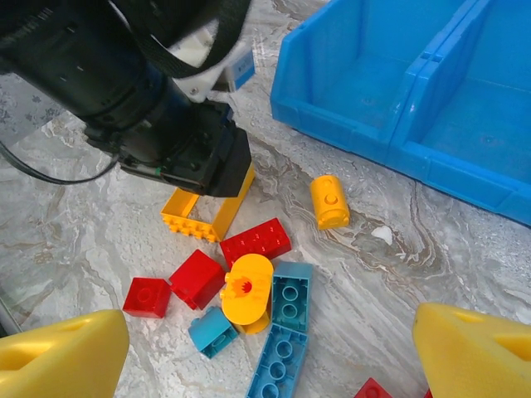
The red rectangular plastic brick at (266, 240) closer than 0.1 meters to the fingertips? Return a boolean. false
From what the wrist cam shows, up or down to be dead-on the blue brick at (275, 377)? down
How deep is the blue brick at (275, 377) relative to the fingertips, in the gripper's pointing direction (m)? 0.091
